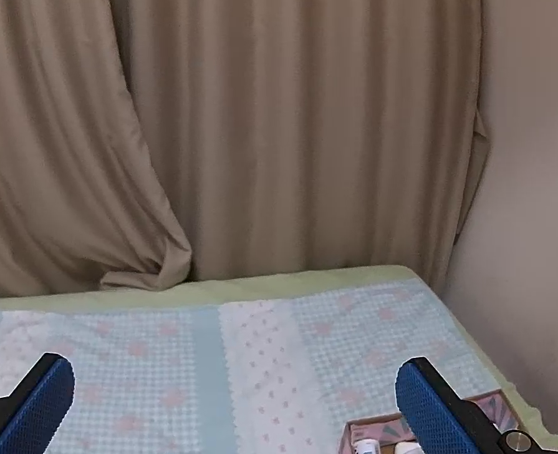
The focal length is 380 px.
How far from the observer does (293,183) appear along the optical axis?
37.30 inches

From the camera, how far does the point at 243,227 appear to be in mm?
1022

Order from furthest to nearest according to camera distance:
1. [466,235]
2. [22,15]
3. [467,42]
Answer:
[466,235] → [467,42] → [22,15]

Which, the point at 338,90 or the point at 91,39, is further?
the point at 338,90

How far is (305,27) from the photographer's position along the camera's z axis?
2.568 feet

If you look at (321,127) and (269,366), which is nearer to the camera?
(269,366)

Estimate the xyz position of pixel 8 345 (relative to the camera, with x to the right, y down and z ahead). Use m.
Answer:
(-0.618, 0.268, 0.692)

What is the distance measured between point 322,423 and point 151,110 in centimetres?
73.6

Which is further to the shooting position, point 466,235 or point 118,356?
point 466,235

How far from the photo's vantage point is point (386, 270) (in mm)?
1086

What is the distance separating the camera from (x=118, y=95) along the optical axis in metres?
0.742

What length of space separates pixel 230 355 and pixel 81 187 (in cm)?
54.9

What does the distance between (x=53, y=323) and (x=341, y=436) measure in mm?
697

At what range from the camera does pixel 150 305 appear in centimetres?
89.0

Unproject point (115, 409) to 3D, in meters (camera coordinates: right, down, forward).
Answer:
(-0.296, 0.334, 0.601)

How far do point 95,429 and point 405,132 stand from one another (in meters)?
0.966

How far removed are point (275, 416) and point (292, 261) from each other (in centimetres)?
49.3

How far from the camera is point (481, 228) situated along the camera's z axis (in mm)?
997

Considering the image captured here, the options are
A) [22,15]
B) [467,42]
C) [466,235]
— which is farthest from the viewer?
[466,235]

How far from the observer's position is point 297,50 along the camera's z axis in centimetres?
79.5

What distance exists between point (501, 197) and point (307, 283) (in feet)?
1.915

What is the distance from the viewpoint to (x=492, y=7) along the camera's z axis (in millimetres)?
781

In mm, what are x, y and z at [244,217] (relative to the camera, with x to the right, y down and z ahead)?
(-90, -25, 1010)
